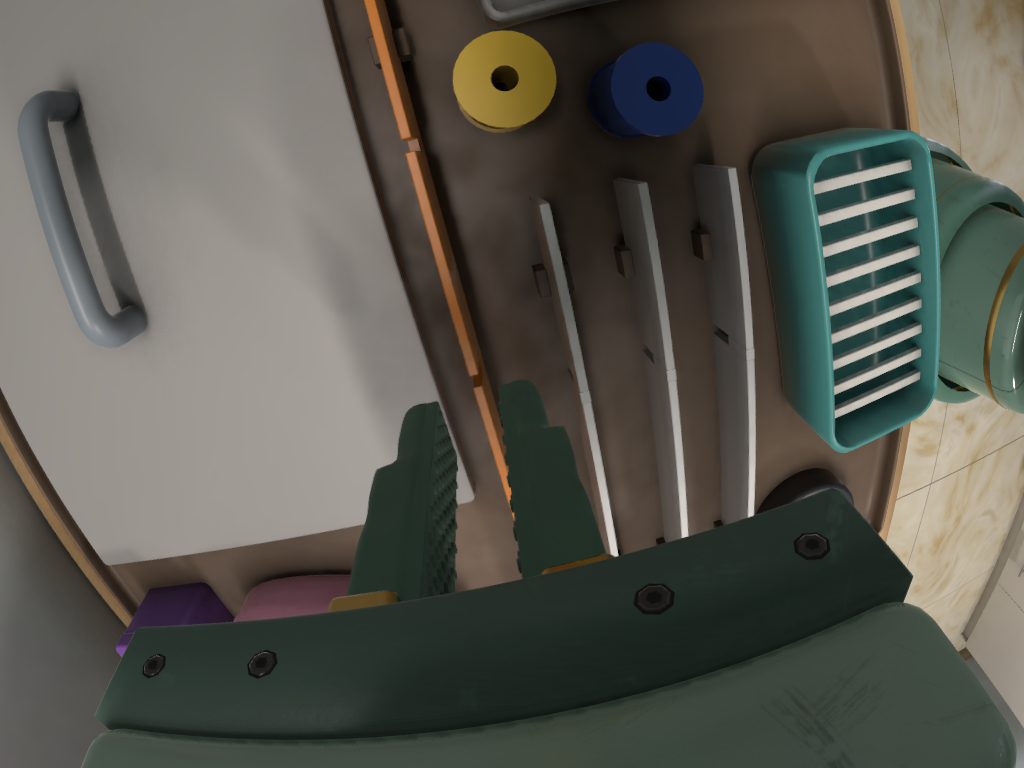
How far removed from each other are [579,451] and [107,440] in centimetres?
20.9

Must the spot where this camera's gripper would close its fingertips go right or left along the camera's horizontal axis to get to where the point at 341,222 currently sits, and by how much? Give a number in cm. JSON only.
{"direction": "left", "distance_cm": 4.5}

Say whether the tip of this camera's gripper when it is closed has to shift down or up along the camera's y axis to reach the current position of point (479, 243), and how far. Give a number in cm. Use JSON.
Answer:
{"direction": "up", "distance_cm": 5.9}

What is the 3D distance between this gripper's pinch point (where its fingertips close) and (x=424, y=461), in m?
0.034

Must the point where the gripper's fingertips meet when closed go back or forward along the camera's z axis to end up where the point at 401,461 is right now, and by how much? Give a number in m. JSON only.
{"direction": "back", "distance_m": 0.032}

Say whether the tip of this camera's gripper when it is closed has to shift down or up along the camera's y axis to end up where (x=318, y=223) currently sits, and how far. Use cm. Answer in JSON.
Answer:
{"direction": "up", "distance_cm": 6.4}

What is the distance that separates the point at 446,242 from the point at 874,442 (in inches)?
9.12

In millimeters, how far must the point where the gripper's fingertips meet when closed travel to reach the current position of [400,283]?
55

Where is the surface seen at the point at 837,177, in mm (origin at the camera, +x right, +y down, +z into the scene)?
(107, -68, 143)

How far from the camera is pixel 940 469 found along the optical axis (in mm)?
1322

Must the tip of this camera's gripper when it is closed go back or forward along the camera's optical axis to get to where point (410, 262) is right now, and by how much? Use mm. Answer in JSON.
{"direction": "forward", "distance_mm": 28}

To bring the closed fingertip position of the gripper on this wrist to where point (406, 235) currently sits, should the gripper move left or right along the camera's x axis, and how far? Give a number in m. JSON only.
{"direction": "left", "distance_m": 0.026}

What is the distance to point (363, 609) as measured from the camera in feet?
0.211

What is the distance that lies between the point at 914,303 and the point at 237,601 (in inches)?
13.71

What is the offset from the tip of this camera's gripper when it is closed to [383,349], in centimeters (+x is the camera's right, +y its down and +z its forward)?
(-3.5, -2.3, 2.9)

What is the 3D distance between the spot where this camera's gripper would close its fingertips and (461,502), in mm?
69

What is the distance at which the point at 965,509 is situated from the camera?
143.0 centimetres

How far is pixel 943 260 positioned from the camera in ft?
1.199

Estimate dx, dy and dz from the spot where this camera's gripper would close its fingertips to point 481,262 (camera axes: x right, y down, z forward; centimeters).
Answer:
(-0.1, -5.3, 3.0)

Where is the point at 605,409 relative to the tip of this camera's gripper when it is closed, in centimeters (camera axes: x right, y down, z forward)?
(4.7, -0.1, 5.7)
